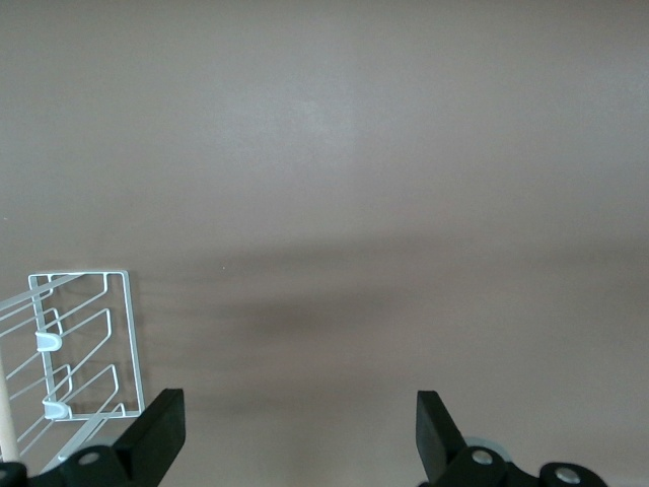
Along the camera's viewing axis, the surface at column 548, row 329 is 0.606 m out.
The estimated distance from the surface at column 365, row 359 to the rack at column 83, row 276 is 0.431 m.
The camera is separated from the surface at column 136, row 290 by 0.568 m.
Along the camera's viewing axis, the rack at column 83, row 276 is 0.560 m out.
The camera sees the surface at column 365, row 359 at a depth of 0.604 m.
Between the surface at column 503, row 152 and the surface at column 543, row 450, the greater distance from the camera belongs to the surface at column 543, row 450.
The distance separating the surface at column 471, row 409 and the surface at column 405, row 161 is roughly 0.407 m.
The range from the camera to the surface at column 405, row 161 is 0.547 m.
